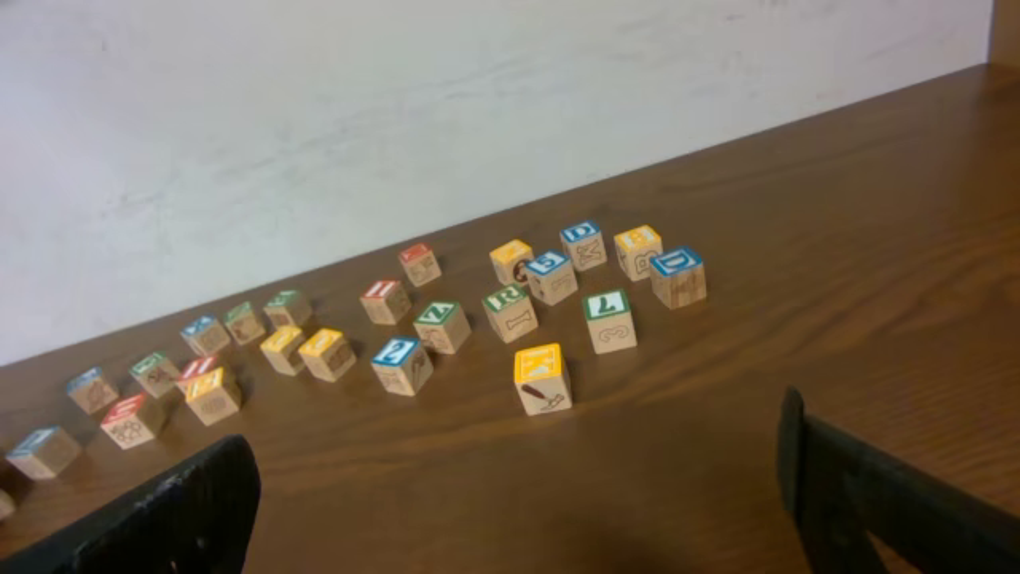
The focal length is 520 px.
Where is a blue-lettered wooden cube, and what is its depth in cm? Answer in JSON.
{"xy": [678, 265], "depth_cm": 37.1}
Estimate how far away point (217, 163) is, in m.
0.572
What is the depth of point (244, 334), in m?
0.525
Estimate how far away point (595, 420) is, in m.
0.316
